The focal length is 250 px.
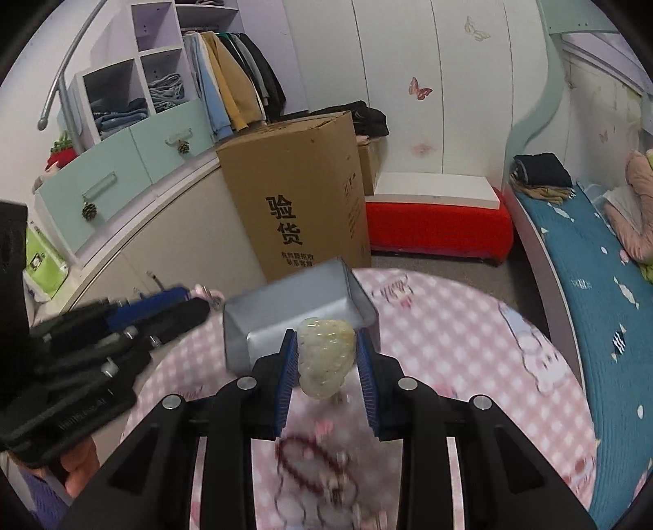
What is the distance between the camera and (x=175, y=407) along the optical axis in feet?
0.202

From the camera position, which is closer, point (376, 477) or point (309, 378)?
point (309, 378)

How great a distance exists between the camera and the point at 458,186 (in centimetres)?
112.7

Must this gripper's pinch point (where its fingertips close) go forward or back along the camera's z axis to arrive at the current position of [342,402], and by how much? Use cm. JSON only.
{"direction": "forward", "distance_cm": 9.7}

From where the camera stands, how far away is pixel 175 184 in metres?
0.790

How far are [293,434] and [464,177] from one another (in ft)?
4.813

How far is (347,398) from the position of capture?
22.8 centimetres

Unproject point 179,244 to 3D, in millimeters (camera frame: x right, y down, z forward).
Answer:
(-503, -100, 747)

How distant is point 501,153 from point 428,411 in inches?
60.56

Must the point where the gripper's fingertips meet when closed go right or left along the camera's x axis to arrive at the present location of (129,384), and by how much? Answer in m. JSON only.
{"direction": "left", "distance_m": 0.081}

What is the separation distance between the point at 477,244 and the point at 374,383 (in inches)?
50.99

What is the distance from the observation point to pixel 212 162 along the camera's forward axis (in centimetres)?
88.7

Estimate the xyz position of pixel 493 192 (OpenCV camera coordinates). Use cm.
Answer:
(84.5, -41.3, 104.2)

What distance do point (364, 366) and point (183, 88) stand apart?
4.019ft

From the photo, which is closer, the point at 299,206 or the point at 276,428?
the point at 276,428

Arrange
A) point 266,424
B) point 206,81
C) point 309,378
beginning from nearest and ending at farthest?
point 266,424, point 309,378, point 206,81

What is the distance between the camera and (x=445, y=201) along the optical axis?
108.3cm

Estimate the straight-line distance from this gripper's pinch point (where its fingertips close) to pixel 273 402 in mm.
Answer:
59

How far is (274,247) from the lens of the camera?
106.8 cm

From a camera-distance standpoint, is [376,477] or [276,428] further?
[376,477]

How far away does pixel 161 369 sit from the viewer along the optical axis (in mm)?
286

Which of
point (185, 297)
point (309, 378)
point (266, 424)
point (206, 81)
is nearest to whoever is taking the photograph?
point (266, 424)

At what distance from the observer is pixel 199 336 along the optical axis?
321 mm

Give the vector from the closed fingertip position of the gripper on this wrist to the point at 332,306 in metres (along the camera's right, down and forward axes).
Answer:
(0.005, 0.006, 0.190)

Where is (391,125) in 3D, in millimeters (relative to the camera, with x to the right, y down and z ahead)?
(351, -812, 1187)

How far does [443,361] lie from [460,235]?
1080 mm

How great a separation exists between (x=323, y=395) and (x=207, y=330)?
0.879 feet
